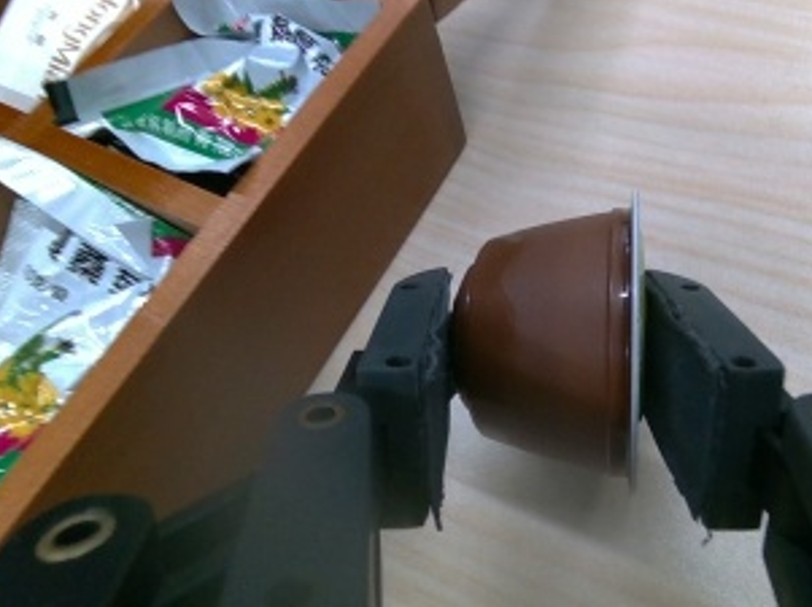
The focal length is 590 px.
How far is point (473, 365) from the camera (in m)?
0.092
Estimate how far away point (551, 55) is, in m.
0.185
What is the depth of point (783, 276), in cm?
14.1
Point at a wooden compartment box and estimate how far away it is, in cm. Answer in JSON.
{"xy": [287, 268], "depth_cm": 12.2}
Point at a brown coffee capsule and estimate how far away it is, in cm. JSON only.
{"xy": [548, 352], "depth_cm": 8.5}
